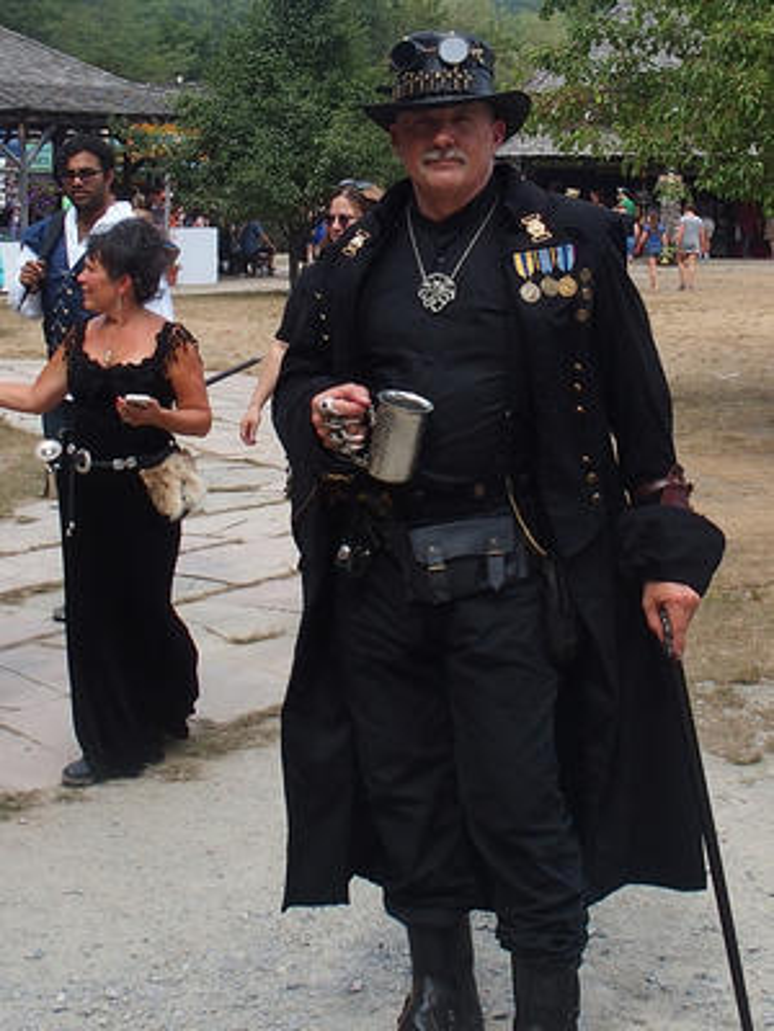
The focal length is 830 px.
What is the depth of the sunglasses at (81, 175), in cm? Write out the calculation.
Endpoints: (62, 176), (102, 171)
Real size ≈ 13.6 cm
Size in pixels = √((102 − 62)² + (176 − 171)²) = 40 px
Distance = focal length × real size / size in pixels = 830 × 13.6 / 40 = 282.2 cm
